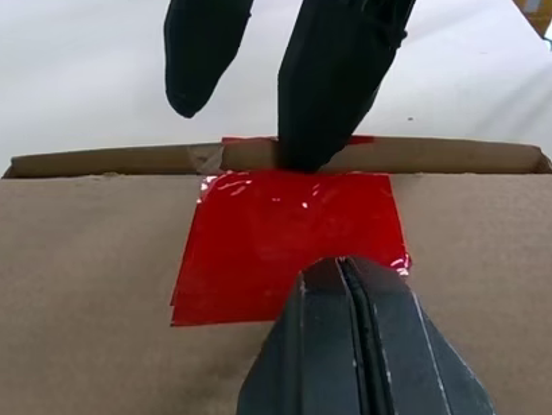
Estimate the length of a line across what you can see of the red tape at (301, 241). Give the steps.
Real size: about 4.7 cm
Opposite edges: (185, 250), (401, 235)
Size in the image = sqrt((401 - 185)^2 + (250 - 235)^2) = 217 px
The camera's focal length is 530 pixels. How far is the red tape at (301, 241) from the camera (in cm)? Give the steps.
Distance from the camera = focal length * real size / size in the image = 530 * 4.7 / 217 = 11.5 cm
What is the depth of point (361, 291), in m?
0.075
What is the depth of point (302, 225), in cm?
11.6
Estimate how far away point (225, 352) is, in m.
0.096
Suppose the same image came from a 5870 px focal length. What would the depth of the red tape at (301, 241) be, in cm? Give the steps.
Distance from the camera = focal length * real size / size in the image = 5870 * 4.7 / 217 = 127.1 cm
